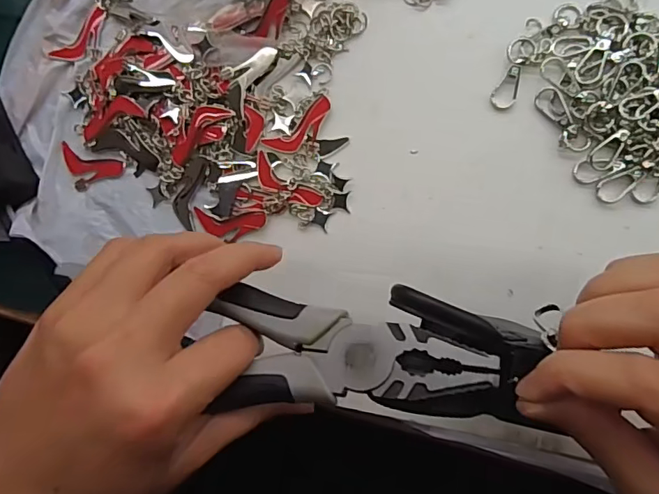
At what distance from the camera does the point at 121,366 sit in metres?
0.168

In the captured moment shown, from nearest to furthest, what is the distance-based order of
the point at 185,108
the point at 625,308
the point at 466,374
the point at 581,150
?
1. the point at 625,308
2. the point at 466,374
3. the point at 581,150
4. the point at 185,108

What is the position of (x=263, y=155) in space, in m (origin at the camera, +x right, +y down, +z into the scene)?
(-0.039, -0.054, 0.296)

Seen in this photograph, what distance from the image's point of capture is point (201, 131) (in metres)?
0.304

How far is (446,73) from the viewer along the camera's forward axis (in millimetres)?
288

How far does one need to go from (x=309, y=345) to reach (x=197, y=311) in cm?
4.6

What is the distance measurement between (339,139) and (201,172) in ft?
0.285

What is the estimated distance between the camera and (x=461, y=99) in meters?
0.285

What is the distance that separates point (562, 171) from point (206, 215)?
8.16 inches

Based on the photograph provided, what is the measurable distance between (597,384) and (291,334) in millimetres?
110

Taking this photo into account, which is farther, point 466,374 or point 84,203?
point 84,203

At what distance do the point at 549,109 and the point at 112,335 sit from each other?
245 millimetres

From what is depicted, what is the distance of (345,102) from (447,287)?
0.124 metres

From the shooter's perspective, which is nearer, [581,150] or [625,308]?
[625,308]

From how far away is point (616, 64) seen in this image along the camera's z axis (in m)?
0.261

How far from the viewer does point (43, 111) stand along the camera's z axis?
325mm

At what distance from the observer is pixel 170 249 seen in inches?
8.13

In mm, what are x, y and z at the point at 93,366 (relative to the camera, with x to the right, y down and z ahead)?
(-78, 39, 166)

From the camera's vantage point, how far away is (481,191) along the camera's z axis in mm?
283

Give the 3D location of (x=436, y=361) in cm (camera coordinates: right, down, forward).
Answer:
(4.1, 4.4, 19.2)

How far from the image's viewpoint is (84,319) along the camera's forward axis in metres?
0.178

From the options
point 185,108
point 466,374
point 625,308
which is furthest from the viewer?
point 185,108

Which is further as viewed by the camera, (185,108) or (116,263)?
(185,108)
